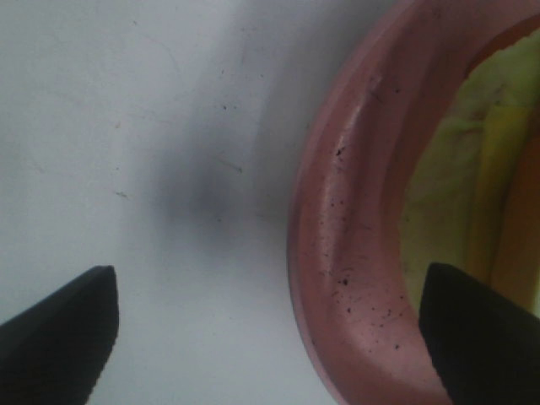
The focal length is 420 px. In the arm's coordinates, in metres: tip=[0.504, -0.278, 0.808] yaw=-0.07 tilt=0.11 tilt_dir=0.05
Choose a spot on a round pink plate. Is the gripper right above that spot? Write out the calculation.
Round pink plate: at (346, 254)
Spot straight below the gripper: (254, 223)
Gap right in the image: about 0.036 m
Gap up in the image: about -0.012 m
Image right, in the arm's axes = (cos(yaw), sin(yaw)) = (cos(-0.07), sin(-0.07)) = (0.998, -0.070)
Image up, in the arm's axes = (-sin(yaw), cos(yaw)) = (0.070, 0.998)
Move = gap right * image right + gap up * image up = 0.036 * (0.998, -0.070) + (-0.012) * (0.070, 0.998) = (0.035, -0.014) m
New position = tip + move = (0.504, -0.278) + (0.035, -0.014) = (0.539, -0.292) m
Length of the move = sqrt(0.035^2 + (-0.014)^2) = 0.038 m
Lined up (within 0.02 m)? 0.038 >= 0.02, so no
